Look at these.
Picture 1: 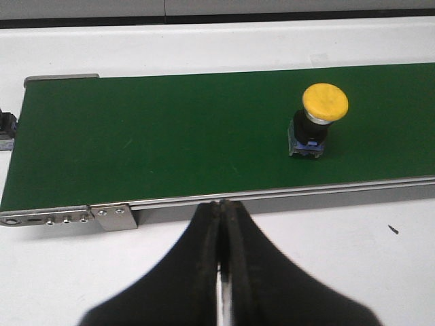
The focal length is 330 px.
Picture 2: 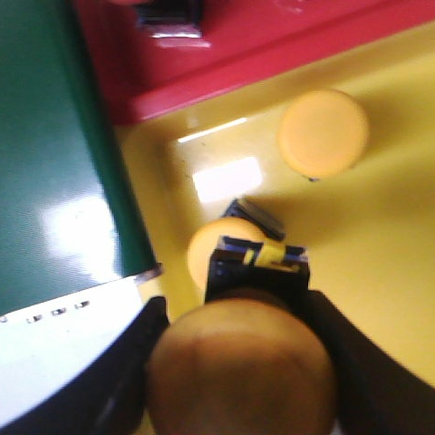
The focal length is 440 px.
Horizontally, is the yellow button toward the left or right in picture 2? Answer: Right
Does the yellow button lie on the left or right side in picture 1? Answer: Right
